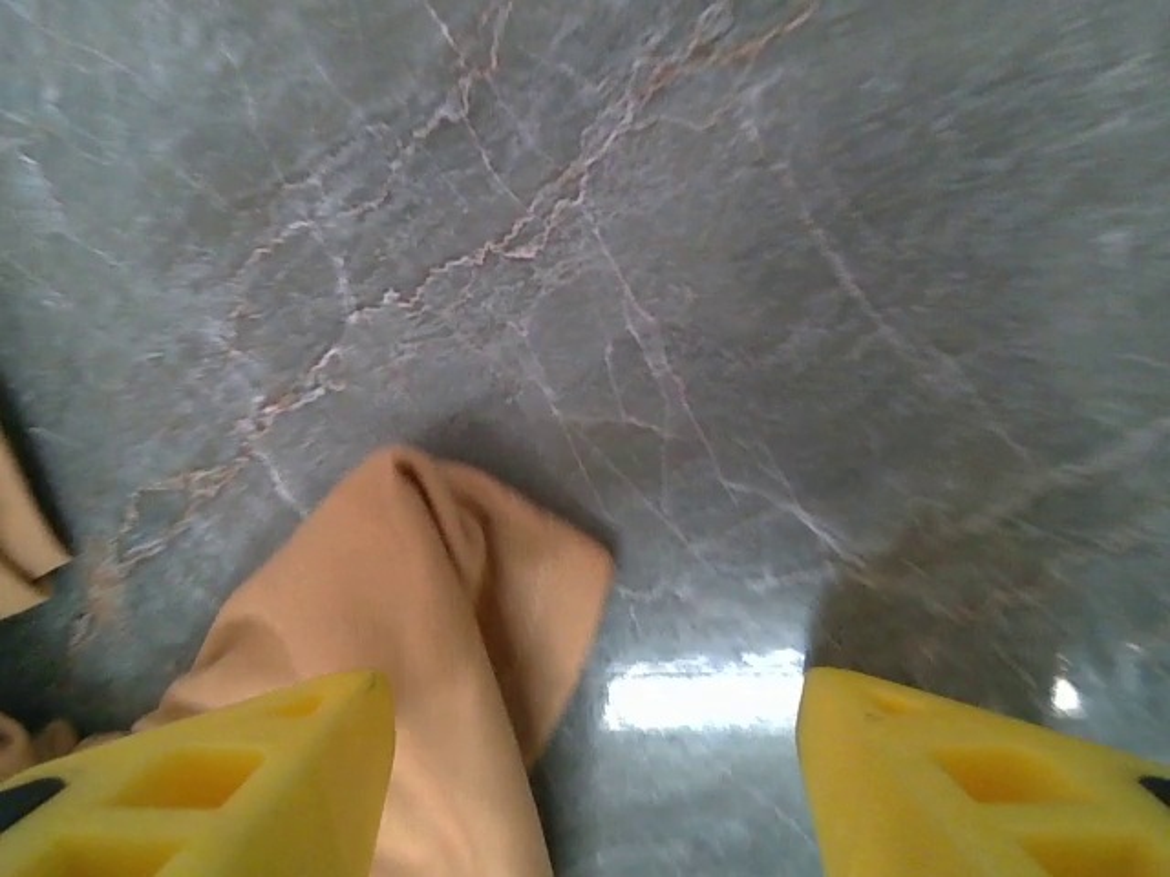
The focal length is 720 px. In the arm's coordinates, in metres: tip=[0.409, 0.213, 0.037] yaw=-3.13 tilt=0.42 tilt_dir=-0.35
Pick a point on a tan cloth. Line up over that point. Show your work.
Tan cloth: pixel (425, 576)
Where the gripper would land: (631, 644)
Offset right in the image ≈ -0.029 m
Offset up in the image ≈ 0.009 m
Image right, in the arm's axes = (cos(yaw), sin(yaw)) = (cos(-3.13), sin(-3.13)) = (-1.000, -0.012)
Image up, in the arm's axes = (-sin(yaw), cos(yaw)) = (0.012, -1.000)
Move = offset right · image right + offset up · image up = -0.029 · (-1.000, -0.012) + 0.009 · (0.012, -1.000) = (0.029, -0.009) m
Goal = tip + move = (0.409, 0.213) + (0.029, -0.009) = (0.438, 0.204) m
Distance to move = √(0.029² + (-0.009)²) = 0.030 m
Lined up to begin with (within 0.02 m)? 0.030 ≥ 0.02, so no
